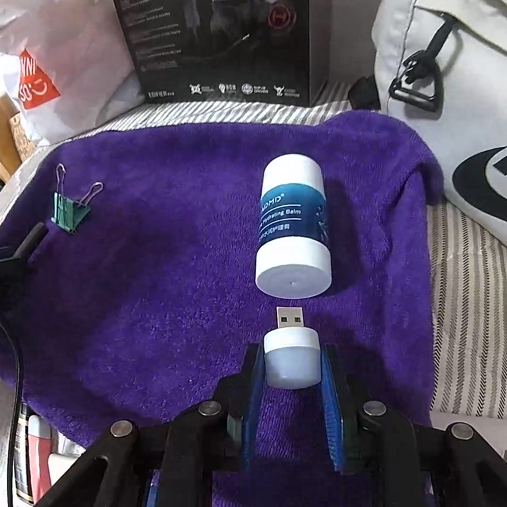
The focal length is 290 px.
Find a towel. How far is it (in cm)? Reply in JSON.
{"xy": [133, 312], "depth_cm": 15.1}
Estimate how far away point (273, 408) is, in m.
0.12
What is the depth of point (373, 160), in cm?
16.6
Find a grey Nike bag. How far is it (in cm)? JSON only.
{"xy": [504, 108], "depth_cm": 10.4}
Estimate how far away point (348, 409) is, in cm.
7.8
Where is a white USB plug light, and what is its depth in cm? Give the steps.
Pixel: (290, 346)
Endpoints: (264, 349), (320, 347)
Size in pixels = √((320 - 264)² + (349 - 347)²) = 56 px
Actual size ≈ 2.2 cm
Distance from the camera = focal length · actual size / size in pixels = 290 · 2.2 / 56 = 11.4 cm
